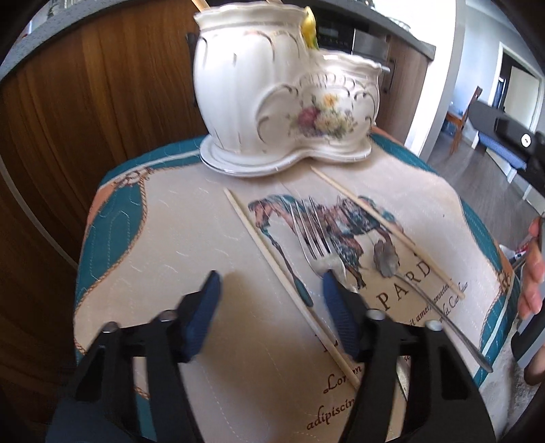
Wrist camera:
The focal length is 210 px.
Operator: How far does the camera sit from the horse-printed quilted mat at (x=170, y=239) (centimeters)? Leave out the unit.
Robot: 14.6
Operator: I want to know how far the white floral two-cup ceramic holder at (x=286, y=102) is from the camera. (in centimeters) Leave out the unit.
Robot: 12.8
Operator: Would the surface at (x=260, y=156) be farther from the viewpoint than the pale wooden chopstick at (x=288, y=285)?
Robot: yes
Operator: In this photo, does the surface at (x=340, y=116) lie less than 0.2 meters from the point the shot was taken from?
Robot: yes
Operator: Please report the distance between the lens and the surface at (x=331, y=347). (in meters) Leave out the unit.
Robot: 0.101
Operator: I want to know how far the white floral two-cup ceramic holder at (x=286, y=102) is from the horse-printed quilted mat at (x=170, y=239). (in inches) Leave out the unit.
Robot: 5.1
